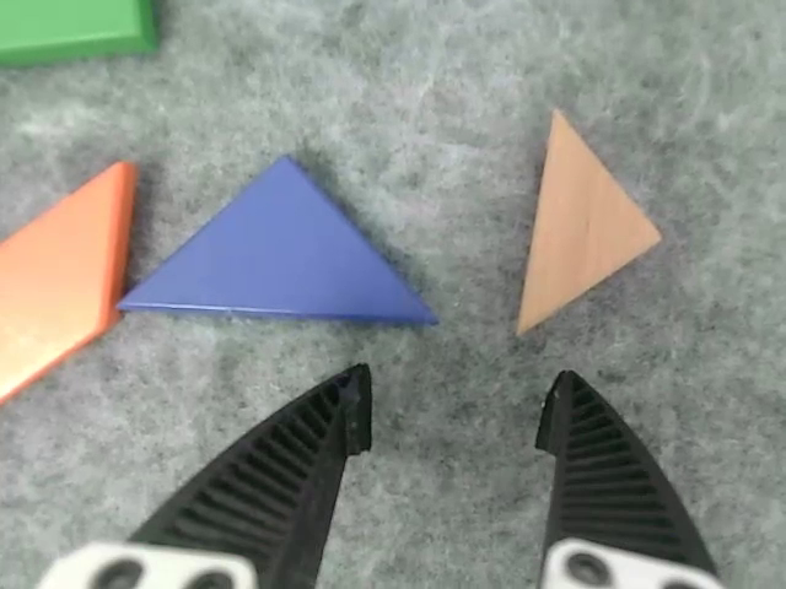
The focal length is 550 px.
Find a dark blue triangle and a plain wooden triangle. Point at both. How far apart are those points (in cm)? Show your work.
Dark blue triangle: pixel (276, 250), depth ≈ 11.6 cm
Plain wooden triangle: pixel (585, 227), depth ≈ 11.5 cm
Offset in the image plane ≈ 6.4 cm
Depth offset = 11.6 - 11.5 = 0.1 cm
Straight-line distance = sqrt(offset in the image plane^2 + depth offset^2) = sqrt(6.4^2 + 0.1^2) = 6.4 cm
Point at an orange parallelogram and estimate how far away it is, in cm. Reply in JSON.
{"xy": [57, 282], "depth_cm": 11.3}
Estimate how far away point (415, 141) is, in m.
0.121
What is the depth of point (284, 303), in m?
0.116
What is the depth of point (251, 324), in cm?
12.2
